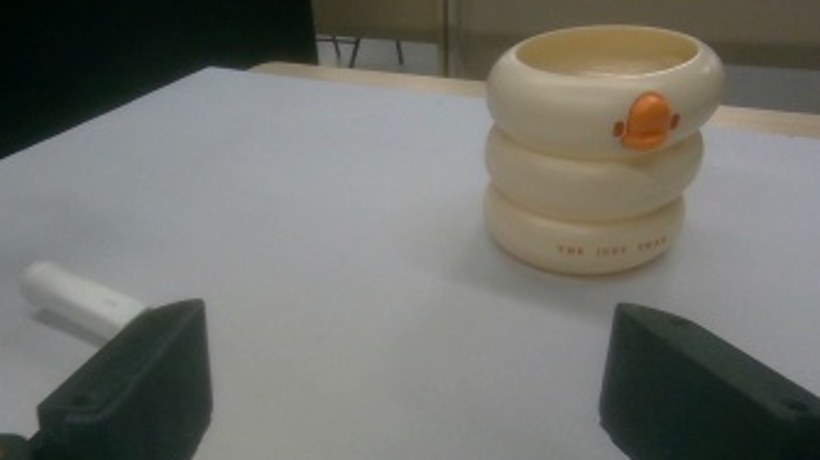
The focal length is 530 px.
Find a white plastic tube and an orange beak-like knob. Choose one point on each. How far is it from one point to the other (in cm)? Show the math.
White plastic tube: at (99, 309), depth ≈ 27.5 cm
Orange beak-like knob: at (649, 116), depth ≈ 21.2 cm
Difference in the image plane ≈ 26.3 cm
Depth difference = 27.5 - 21.2 = 6.3 cm
Total distance = sqrt(difference in the image plane^2 + depth difference^2) = sqrt(26.3^2 + 6.3^2) = 27.0 cm
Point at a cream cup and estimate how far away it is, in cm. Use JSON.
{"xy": [603, 91], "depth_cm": 21.8}
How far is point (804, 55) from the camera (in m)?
1.296
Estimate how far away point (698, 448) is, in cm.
7.5
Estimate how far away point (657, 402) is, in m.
0.082
